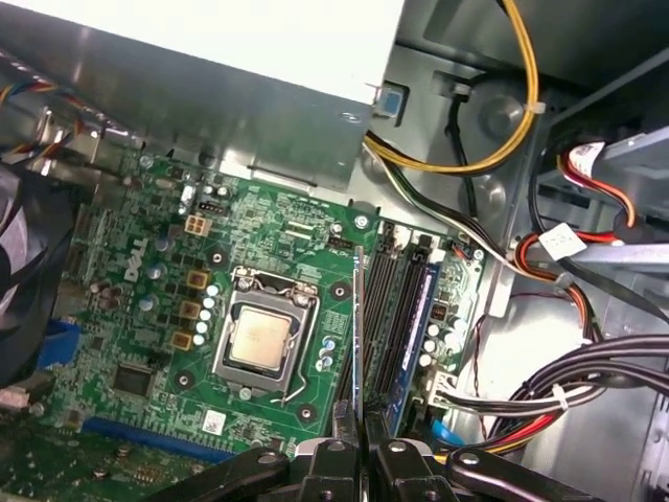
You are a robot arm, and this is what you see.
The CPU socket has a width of 5 cm.
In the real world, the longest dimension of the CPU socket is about 7 cm.
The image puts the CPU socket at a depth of 24 cm.
